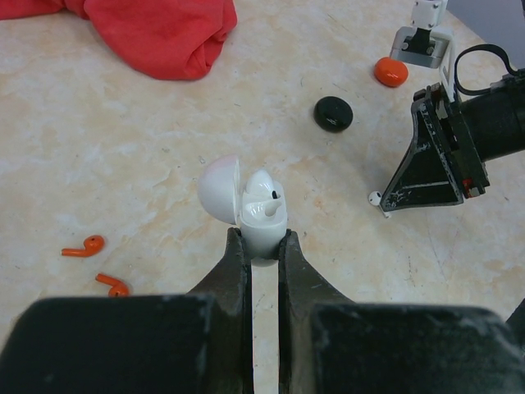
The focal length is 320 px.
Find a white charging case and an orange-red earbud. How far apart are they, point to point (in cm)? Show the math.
White charging case: pixel (256, 207), depth ≈ 13.6 cm
Orange-red earbud: pixel (93, 244), depth ≈ 26.5 cm
Gap in the image plane ≈ 14.4 cm
Depth gap = 26.5 − 13.6 = 12.9 cm
Straight-line distance = √(gap in the image plane² + depth gap²) = √(14.4² + 12.9²) = 19.3 cm
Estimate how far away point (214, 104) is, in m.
0.375
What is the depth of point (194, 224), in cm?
30.2
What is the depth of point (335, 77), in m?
0.447
